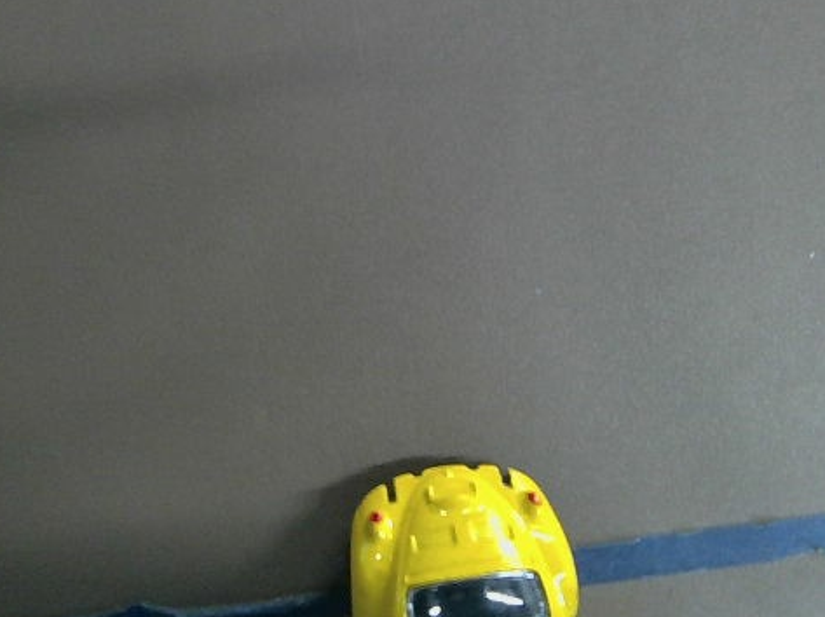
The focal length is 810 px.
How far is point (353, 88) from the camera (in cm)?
17.5
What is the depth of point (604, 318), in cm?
18.1
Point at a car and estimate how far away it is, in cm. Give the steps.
Pixel: (463, 558)
Edges: (353, 612), (578, 598)
Apparent span = sqrt((578 - 353)**2 + (612 - 598)**2) = 225 px
Real span ~ 4.4 cm
Distance from the camera = focal length * real span / apparent span = 810 * 4.4 / 225 = 15.8 cm
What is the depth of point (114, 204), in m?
0.17
